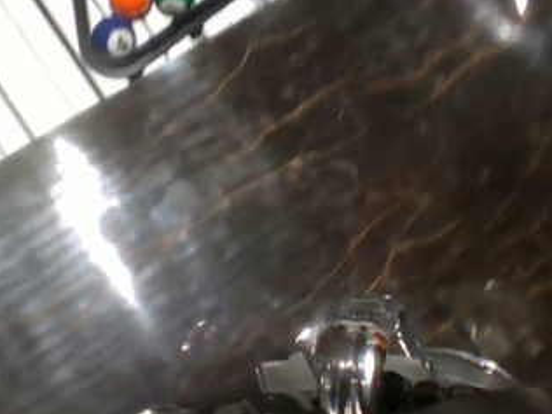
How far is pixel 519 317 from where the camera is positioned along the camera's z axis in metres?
0.47

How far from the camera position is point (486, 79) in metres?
0.49

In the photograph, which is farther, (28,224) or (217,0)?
(217,0)

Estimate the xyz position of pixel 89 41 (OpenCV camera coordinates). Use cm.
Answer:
(-10.6, -9.5, 44.3)

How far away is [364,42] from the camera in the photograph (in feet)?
1.56

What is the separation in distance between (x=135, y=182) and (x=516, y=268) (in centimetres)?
22.4

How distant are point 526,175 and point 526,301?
0.07 m

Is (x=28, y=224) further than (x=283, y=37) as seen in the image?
No

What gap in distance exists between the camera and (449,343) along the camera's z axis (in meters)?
0.46

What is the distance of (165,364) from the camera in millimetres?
429

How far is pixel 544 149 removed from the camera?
0.49 meters

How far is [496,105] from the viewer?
484mm

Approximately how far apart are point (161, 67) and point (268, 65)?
0.205ft

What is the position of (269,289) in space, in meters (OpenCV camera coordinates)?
(-0.003, 0.046, 0.445)

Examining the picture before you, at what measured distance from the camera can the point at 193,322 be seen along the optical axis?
435mm

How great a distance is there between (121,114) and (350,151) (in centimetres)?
13.4

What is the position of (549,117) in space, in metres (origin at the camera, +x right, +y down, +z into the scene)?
(0.161, -0.053, 0.489)

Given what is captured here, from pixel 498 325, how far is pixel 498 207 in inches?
2.69

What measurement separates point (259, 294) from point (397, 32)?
6.98 inches

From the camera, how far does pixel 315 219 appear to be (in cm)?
45.5
